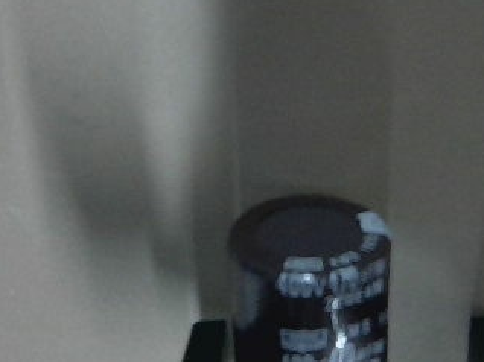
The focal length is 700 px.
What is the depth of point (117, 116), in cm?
14.0
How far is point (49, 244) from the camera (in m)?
0.151
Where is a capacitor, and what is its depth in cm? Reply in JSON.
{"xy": [309, 254], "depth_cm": 12.0}
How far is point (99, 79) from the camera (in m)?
0.137
